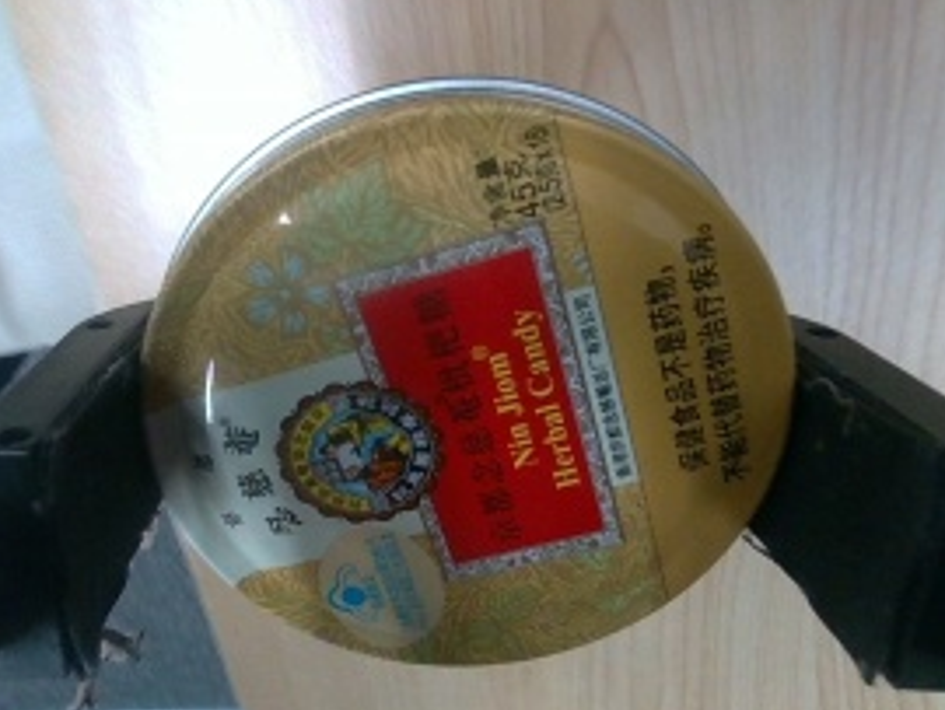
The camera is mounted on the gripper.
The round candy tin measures 6.6 cm across.
